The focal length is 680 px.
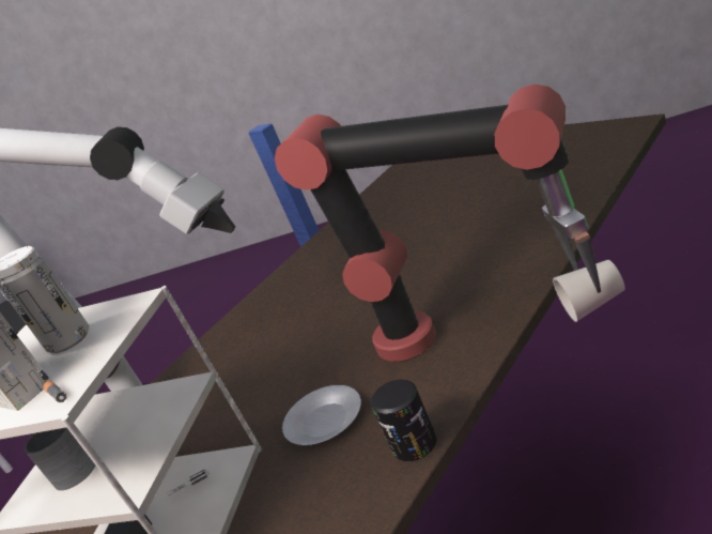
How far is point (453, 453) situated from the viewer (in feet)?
3.485

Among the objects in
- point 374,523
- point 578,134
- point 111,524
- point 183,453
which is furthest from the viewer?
point 578,134

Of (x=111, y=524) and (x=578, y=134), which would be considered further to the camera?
(x=578, y=134)

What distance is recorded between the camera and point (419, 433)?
1.027 metres

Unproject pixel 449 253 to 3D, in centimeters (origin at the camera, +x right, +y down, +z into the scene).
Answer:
(21.7, -3.2, 157.6)

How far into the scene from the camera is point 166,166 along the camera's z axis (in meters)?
1.270

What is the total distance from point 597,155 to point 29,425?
1.430 meters

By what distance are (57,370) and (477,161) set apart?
4.488 ft

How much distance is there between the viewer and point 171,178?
4.125 ft

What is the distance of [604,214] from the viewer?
4.939 ft

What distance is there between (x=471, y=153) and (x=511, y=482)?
1.011 metres

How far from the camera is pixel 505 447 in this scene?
182.3 centimetres

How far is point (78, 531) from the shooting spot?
1.203 m

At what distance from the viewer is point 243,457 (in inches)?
46.79

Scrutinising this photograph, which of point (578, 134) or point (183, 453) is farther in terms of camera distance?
point (578, 134)

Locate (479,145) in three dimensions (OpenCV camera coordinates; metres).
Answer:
(0.185, -0.182, 1.021)

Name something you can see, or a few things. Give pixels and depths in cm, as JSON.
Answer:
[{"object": "cup", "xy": [587, 290], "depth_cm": 109.2}, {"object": "plate", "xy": [321, 414], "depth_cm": 122.8}, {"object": "jar", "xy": [40, 300], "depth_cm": 94.6}]

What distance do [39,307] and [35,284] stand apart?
0.109ft
